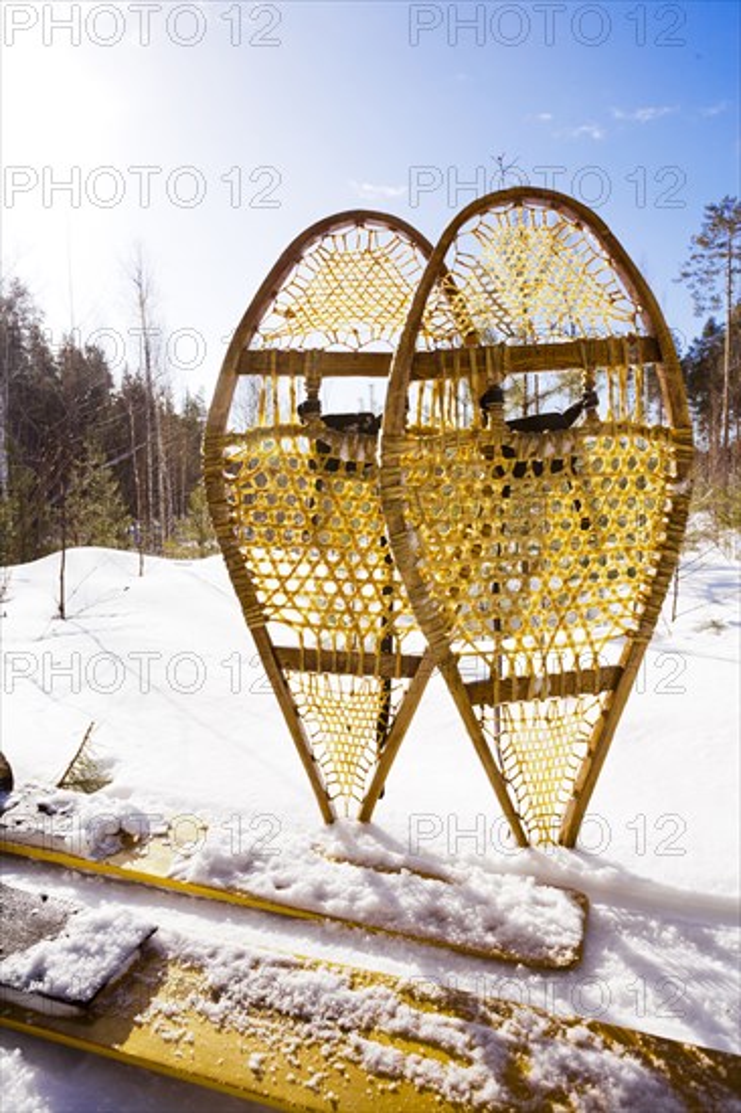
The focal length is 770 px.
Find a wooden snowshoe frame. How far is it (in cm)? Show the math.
Position in the image: (539, 498)
Edges: (527, 189), (545, 838)
Size in pixels = √((545 - 527)² + (838 - 189)²) = 649 px
Physical size ≈ 87.0 cm
Depth = focal length · physical size / size in pixels = 770 · 87.0 / 649 = 103.2 cm
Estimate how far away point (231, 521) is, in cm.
109.6
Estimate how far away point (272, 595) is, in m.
1.119
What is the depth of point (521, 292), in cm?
115.7
